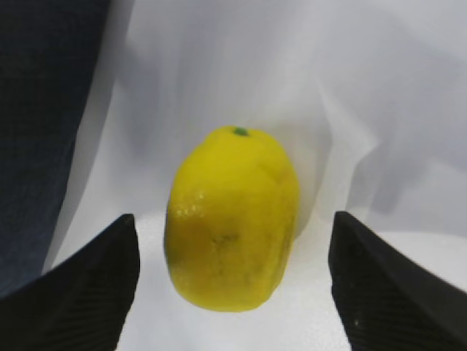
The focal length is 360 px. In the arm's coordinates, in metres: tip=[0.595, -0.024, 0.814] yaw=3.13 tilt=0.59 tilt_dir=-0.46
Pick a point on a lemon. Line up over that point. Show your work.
Lemon: pixel (233, 219)
Spot straight below the gripper: (231, 237)
Offset right in the image ~ 0.006 m
Offset up in the image ~ 0.010 m
Image right, in the arm's axes = (cos(yaw), sin(yaw)) = (cos(3.13), sin(3.13)) = (-1.000, 0.012)
Image up, in the arm's axes = (-sin(yaw), cos(yaw)) = (-0.012, -1.000)
Move = offset right * image right + offset up * image up = 0.006 * (-1.000, 0.012) + 0.010 * (-0.012, -1.000) = (-0.006, -0.010) m
New position = tip + move = (0.595, -0.024) + (-0.006, -0.010) = (0.589, -0.034) m
Distance to move = sqrt((-0.006)**2 + (-0.010)**2) = 0.012 m
Lined up already (within 0.02 m)? 0.012 < 0.02, so yes
